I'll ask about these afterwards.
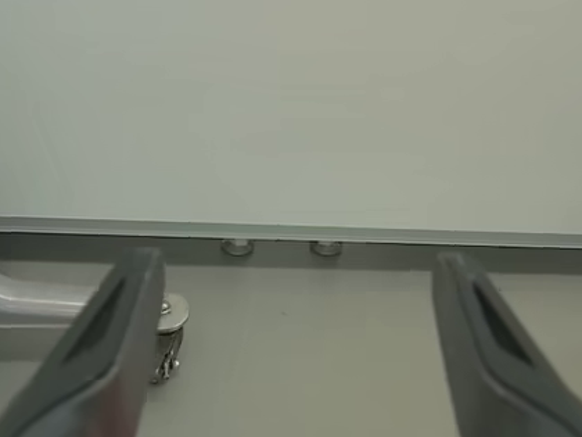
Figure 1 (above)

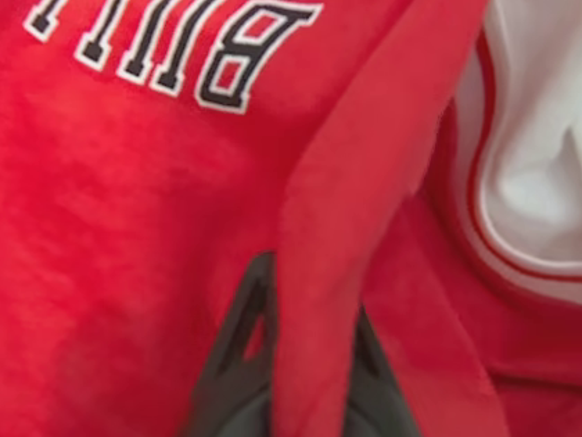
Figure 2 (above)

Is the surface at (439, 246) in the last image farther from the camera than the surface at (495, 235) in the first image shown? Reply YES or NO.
NO

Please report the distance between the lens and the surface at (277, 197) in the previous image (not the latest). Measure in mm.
about 694 millimetres

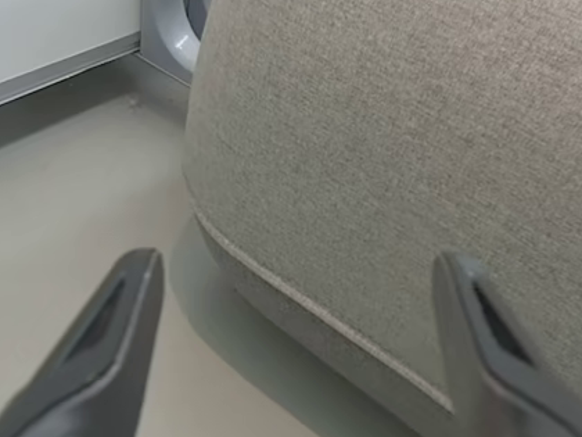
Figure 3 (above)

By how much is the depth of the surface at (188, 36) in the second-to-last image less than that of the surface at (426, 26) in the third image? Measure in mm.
165 millimetres

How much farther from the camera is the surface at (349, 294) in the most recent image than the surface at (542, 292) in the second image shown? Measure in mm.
226 millimetres

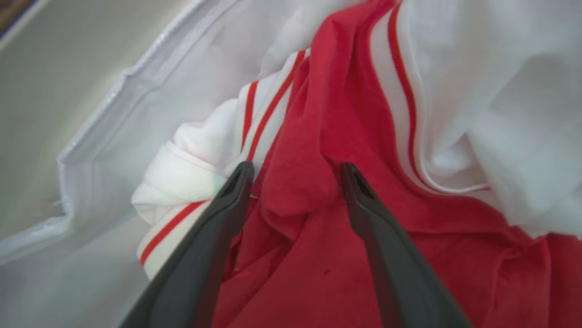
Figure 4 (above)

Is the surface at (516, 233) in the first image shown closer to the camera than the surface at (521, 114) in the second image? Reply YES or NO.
NO

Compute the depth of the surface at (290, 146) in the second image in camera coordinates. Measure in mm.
about 118 millimetres

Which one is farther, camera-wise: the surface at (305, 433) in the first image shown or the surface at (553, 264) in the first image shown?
the surface at (553, 264) in the first image shown

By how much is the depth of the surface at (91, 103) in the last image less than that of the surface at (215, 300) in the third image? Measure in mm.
338 millimetres

